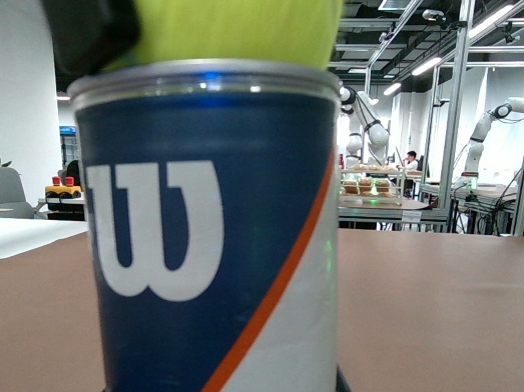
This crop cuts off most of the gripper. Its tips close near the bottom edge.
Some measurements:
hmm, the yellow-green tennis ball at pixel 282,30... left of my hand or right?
Right
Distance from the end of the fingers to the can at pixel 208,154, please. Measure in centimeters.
11.8 cm
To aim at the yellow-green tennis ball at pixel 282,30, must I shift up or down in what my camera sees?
Up
